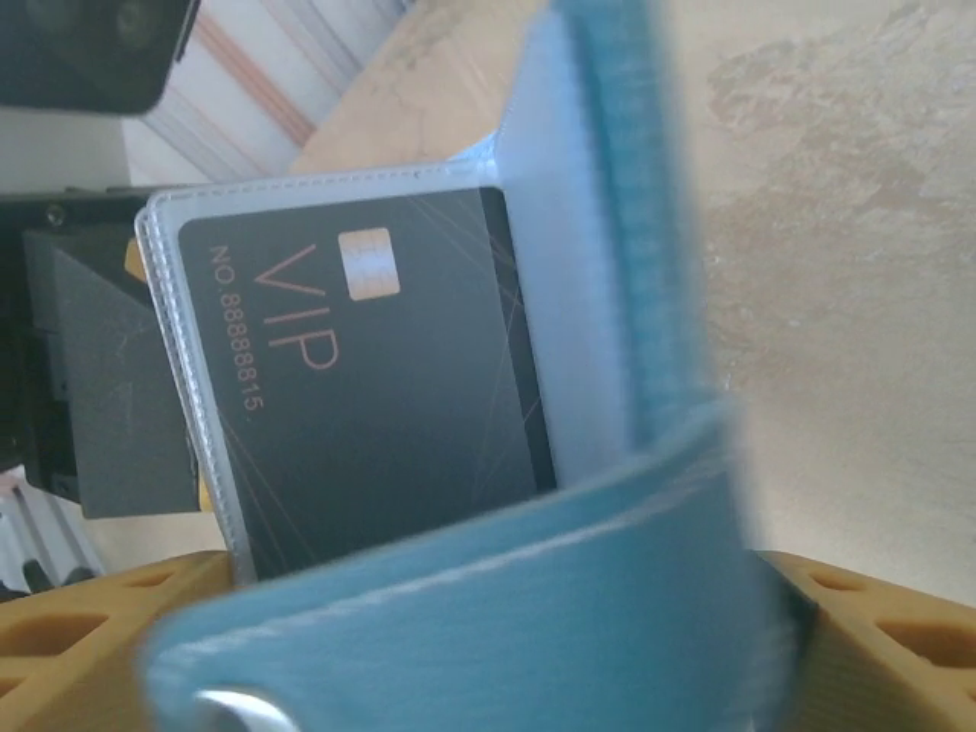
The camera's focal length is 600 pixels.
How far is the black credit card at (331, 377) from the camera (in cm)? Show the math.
True size ≈ 5.1 cm
Edges: (216, 402), (526, 335)
Size in pixels = √((526 - 216)² + (402 - 335)²) = 317 px
Depth = focal length × true size / size in pixels = 600 × 5.1 / 317 = 9.7 cm
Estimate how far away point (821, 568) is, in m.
0.08
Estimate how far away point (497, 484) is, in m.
0.10
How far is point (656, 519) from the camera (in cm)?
6.0
